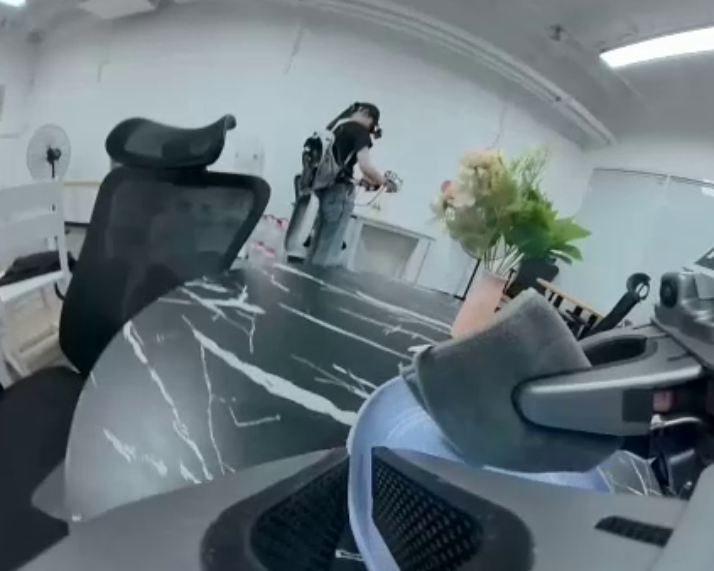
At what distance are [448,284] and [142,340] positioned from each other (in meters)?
3.10

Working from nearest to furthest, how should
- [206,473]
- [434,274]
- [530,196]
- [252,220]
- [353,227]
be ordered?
[206,473], [530,196], [252,220], [353,227], [434,274]

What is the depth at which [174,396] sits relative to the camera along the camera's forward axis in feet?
0.56

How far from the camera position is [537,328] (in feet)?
0.42

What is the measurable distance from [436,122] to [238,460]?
3294mm

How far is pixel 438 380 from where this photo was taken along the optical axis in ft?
0.48

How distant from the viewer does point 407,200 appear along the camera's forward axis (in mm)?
2836

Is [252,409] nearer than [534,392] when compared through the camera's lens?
No

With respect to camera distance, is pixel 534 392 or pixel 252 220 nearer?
pixel 534 392

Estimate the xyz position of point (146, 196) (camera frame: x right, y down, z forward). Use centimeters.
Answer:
(-53.7, -24.6, 53.8)

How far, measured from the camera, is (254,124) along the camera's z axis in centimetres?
247.8

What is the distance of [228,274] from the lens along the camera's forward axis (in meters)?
0.44

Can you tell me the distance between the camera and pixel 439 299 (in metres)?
0.63

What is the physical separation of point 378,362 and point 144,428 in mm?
250

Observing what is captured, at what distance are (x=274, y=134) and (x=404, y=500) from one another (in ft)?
10.31

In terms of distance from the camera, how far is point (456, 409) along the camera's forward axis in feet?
0.47

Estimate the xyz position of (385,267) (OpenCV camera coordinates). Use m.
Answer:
(0.298, -0.188, 2.654)

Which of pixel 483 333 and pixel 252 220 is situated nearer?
pixel 483 333

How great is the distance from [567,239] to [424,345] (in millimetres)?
288

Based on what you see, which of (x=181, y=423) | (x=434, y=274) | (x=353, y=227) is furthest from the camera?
(x=434, y=274)

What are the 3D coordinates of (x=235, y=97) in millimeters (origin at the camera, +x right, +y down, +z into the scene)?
(-1293, -2095, 2356)

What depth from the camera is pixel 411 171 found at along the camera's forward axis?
2756 millimetres

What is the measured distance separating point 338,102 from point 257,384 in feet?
10.13
